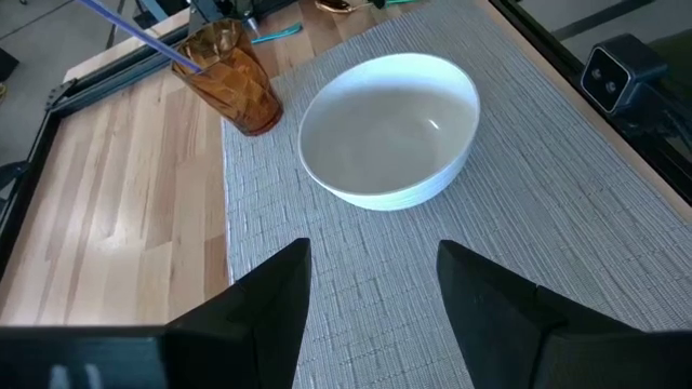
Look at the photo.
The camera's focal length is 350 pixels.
**Question:** Give me the signed offset of the cup from the camera along each of the axes x right, y up, z backward, in m.
**Answer:** (-0.123, 0.118, -0.369)

